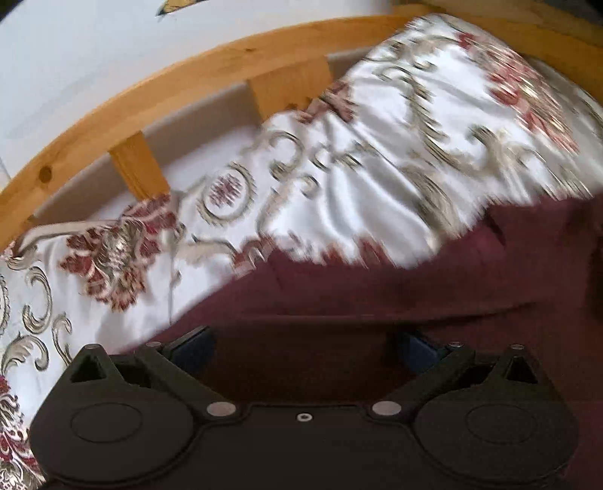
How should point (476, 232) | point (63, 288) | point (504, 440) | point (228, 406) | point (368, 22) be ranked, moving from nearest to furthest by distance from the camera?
point (504, 440), point (228, 406), point (476, 232), point (63, 288), point (368, 22)

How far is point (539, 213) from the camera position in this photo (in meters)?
0.158

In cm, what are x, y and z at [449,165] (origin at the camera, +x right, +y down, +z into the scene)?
(12.8, -8.4, 21.6)

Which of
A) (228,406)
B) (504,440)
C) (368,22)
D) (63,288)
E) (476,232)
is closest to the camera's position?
(504,440)

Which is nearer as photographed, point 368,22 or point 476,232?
point 476,232

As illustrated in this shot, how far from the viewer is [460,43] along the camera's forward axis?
22.3cm

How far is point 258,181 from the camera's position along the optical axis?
274 mm

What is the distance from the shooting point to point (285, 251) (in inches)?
7.77

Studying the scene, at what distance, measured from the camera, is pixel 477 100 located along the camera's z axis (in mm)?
212

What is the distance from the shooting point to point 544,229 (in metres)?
0.154

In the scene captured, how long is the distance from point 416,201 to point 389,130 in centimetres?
9.5

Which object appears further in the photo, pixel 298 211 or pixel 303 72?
pixel 303 72

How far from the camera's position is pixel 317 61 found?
1.013 feet

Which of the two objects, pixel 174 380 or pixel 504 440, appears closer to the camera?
pixel 504 440

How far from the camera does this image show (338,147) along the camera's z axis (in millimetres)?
245

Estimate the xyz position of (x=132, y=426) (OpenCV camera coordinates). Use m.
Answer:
(-0.040, 0.038, 0.048)

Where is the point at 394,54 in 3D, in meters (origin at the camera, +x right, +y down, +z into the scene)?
(0.108, -0.250, 0.264)

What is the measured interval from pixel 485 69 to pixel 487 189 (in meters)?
0.161

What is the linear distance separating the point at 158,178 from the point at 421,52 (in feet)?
1.152

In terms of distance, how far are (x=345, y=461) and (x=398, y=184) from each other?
0.198 metres

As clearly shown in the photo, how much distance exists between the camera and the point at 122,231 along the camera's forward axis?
0.264 metres

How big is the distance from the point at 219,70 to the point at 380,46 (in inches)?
8.09

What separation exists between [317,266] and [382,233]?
0.168 feet
